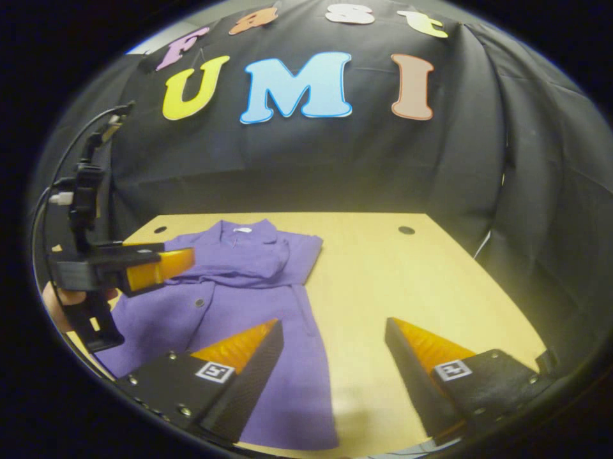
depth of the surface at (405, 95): 18 in
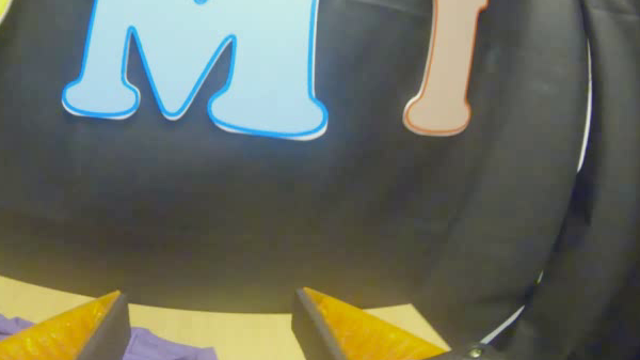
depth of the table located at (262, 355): 17 in
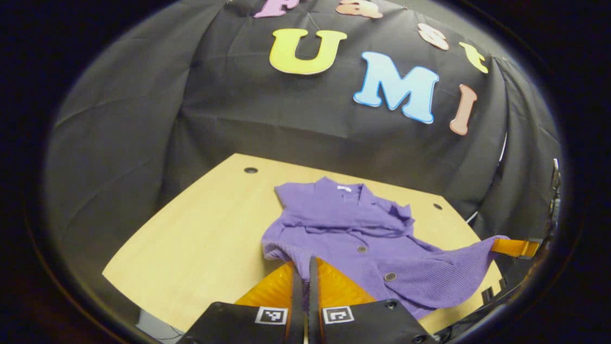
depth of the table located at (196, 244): 12 in
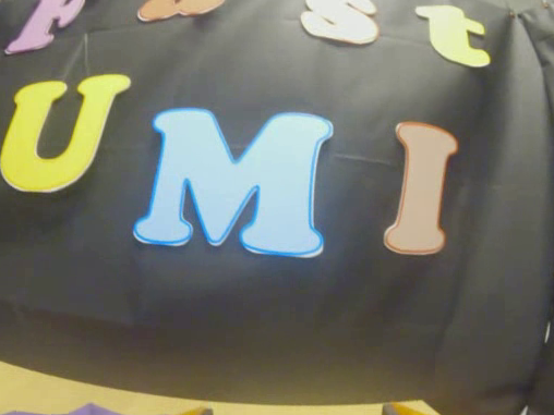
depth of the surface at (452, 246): 26 in
